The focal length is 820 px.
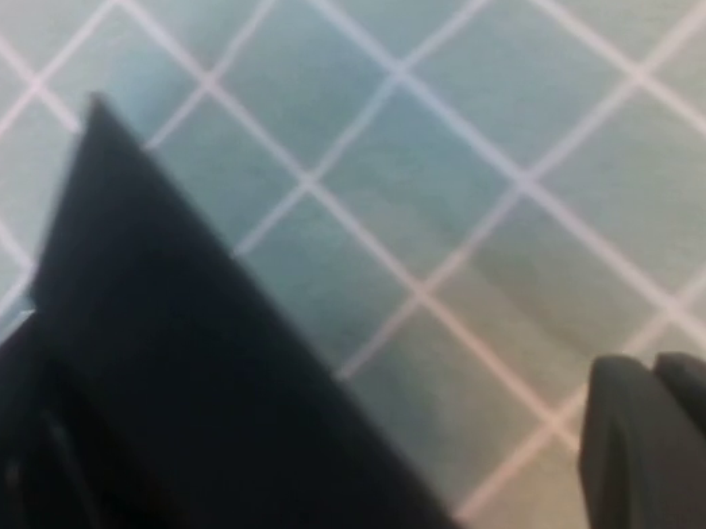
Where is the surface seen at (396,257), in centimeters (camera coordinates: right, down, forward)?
(1.4, -0.2, 25.8)

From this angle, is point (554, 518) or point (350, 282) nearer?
point (554, 518)

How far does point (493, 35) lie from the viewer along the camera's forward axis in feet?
0.866

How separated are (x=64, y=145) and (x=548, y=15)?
178 mm

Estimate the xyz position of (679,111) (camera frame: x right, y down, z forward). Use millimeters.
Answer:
(95, -45, 242)

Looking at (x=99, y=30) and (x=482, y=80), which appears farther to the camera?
(x=99, y=30)

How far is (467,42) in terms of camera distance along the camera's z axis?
0.873ft

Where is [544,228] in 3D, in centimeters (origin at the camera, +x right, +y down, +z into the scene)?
(5.7, -1.1, 24.7)

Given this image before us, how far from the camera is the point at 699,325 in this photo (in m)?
0.228

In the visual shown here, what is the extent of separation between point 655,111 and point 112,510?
0.189 meters

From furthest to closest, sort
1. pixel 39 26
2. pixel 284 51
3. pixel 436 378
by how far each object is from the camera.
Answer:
1. pixel 39 26
2. pixel 284 51
3. pixel 436 378

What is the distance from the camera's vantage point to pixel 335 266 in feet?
0.865

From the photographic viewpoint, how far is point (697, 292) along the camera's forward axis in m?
0.230

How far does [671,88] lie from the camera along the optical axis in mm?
245

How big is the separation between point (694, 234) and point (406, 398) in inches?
3.72

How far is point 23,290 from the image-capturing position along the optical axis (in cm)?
29.7

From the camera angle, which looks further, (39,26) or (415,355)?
(39,26)

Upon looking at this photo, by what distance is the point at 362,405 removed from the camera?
0.251 metres

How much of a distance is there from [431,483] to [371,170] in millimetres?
100

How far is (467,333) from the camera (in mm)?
246

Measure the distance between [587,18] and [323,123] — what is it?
8.9 centimetres

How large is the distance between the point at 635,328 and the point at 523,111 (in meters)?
0.074

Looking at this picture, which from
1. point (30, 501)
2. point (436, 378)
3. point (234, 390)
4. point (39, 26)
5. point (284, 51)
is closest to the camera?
point (234, 390)
